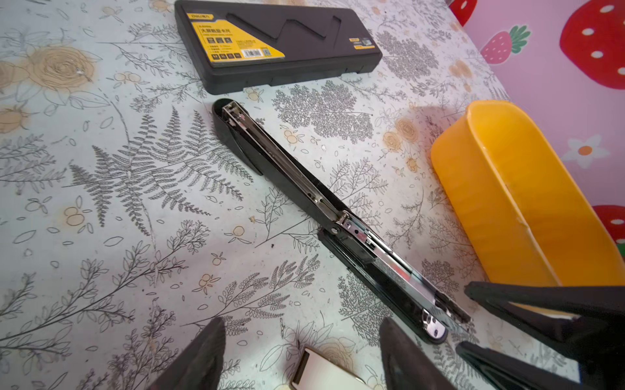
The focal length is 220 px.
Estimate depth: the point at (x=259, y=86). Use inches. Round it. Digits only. 10
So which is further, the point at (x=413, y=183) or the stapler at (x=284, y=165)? point at (x=413, y=183)
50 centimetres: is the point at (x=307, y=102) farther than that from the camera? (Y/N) N
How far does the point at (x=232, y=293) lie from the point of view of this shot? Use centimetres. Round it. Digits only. 17
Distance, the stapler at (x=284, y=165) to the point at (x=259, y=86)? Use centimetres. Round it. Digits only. 11
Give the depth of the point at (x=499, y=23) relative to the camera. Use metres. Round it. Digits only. 0.52
